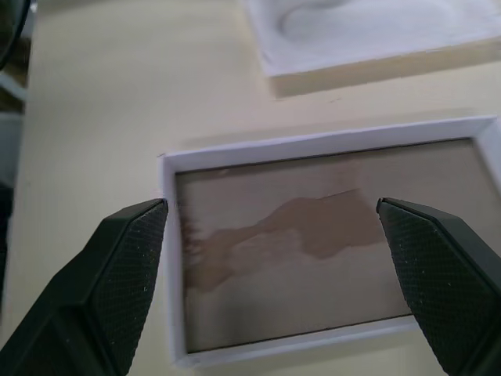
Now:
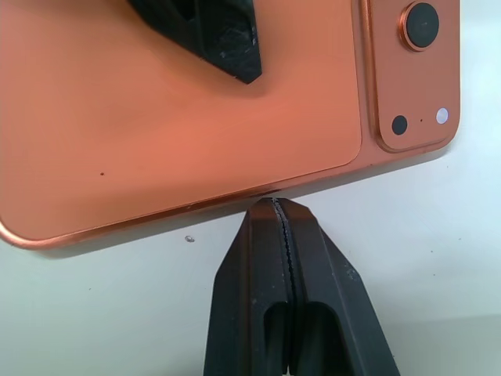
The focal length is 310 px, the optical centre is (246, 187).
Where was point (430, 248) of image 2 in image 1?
[384, 27]
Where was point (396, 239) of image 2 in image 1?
[363, 24]
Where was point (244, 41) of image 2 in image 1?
out of view
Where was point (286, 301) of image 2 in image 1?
on the gripper
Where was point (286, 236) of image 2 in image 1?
on the gripper
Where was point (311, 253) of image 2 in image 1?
on the gripper
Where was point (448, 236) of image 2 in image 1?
[395, 21]
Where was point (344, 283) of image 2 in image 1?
on the gripper
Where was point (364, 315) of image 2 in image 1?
on the gripper
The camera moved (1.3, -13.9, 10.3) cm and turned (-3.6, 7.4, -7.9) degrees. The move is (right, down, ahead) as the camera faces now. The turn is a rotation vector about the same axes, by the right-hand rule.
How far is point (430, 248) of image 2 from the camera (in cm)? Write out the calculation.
In image 1: (384, 27)
Lens distortion: small
Without the rotation = (384, 27) rotated by (3.6, -7.4, 7.9) degrees = (363, 28)
Shift in y = 28 - 248 = -220 px
Pixels from centre = 28 - 187 = -159 px
Depth = (focal length × move down - pixels from centre × move ahead) / shift = (310 × (-13.9) - (-159) × 10.3) / (-220) = (-4309 - (-1637.7)) / (-220) = -2671.3 / (-220) = 12.1 cm
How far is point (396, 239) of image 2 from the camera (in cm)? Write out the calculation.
In image 1: (363, 24)
Lens distortion: small
Without the rotation = (363, 24) rotated by (3.6, -7.4, 7.9) degrees = (344, 21)
Shift in y = 21 - 239 = -218 px
Pixels from centre = 21 - 187 = -166 px
Depth = (focal length × move down - pixels from centre × move ahead) / shift = (310 × (-13.9) - (-166) × 10.3) / (-218) = (-4309 - (-1709.8)) / (-218) = -2599.2 / (-218) = 11.9 cm
